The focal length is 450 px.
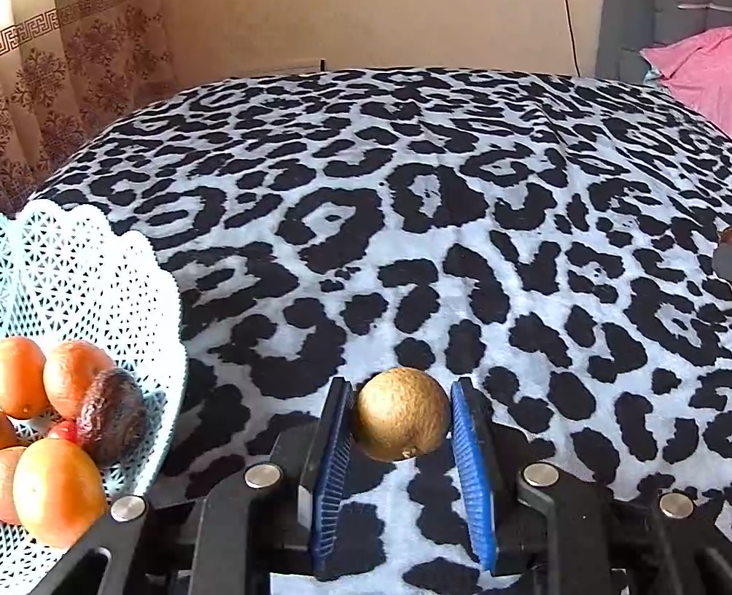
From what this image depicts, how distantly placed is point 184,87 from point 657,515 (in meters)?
1.813

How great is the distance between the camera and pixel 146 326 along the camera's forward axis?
0.670 feet

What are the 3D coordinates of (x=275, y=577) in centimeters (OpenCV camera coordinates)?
(-3.5, 10.3, 14.1)

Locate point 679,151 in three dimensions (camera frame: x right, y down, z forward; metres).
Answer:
(0.318, -0.148, 0.360)

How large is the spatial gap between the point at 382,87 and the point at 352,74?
5.5 cm

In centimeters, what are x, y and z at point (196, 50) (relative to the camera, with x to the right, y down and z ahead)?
(-64.6, -90.1, 140.1)

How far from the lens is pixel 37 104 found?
27.60 inches

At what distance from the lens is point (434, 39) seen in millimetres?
1447

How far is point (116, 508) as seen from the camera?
0.070m

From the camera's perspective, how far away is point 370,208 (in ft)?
0.965

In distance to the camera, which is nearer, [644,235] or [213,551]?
[213,551]

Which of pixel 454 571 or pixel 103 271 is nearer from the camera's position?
pixel 454 571

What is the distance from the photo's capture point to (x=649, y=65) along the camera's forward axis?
49.15 inches

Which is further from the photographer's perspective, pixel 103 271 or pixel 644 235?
pixel 644 235

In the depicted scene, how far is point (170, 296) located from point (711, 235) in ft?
1.205

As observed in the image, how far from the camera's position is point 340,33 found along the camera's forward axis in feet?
4.675

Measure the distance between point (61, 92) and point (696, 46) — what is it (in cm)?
199.0

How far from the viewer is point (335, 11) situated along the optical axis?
136.3 centimetres

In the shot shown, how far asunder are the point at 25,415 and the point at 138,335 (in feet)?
0.247

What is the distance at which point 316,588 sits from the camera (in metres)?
0.138

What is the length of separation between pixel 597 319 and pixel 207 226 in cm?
25.1

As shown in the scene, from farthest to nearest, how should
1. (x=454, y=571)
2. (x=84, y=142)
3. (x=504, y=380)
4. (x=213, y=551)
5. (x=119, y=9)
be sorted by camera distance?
(x=119, y=9), (x=84, y=142), (x=504, y=380), (x=454, y=571), (x=213, y=551)

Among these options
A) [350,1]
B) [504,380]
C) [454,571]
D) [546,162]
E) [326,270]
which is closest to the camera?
[454,571]
